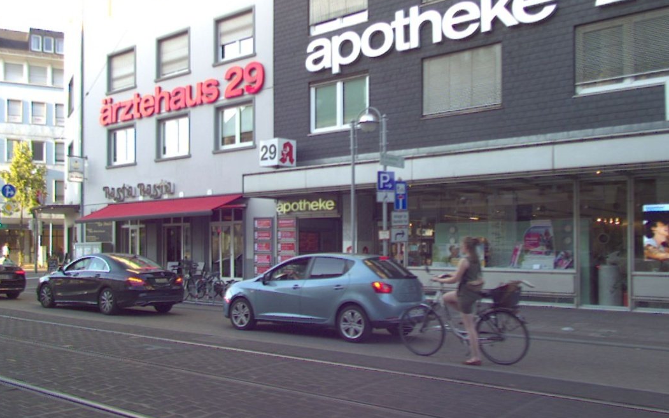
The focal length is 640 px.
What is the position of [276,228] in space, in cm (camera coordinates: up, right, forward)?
(-61, -193, 2070)

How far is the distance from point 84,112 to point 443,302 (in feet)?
76.2

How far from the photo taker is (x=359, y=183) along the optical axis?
16892 mm

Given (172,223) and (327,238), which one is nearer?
(327,238)

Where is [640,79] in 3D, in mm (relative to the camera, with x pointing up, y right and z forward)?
(2746, 6670, 14753)

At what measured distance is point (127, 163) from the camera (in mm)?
25875

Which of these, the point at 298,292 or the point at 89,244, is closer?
the point at 298,292

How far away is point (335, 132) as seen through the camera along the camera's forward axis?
63.9ft

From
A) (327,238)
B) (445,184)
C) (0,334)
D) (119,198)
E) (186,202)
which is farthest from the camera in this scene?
(119,198)

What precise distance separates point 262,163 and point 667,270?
12095 millimetres

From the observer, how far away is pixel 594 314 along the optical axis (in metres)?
14.5

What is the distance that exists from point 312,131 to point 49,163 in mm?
37547

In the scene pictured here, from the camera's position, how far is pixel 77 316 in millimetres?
14117

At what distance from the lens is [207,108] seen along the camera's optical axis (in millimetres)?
22832

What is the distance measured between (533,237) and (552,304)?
1669 mm

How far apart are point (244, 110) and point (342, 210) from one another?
5.59 meters

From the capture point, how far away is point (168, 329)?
11616mm

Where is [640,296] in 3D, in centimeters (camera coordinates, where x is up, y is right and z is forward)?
(-187, 661, 1442)

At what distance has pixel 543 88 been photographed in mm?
15756

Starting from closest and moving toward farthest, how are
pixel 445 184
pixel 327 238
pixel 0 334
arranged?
pixel 0 334
pixel 445 184
pixel 327 238

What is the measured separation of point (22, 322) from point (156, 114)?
13720 millimetres

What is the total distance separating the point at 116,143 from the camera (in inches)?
1043

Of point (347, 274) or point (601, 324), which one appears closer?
point (347, 274)
